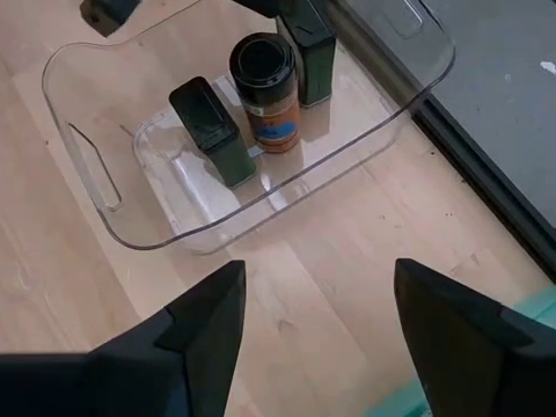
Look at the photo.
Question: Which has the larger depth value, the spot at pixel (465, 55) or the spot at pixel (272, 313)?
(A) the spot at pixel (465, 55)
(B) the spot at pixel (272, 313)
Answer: A

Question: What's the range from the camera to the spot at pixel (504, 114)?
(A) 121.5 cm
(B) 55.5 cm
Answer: A

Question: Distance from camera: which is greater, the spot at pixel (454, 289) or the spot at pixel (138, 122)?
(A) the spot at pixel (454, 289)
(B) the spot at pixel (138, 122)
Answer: B

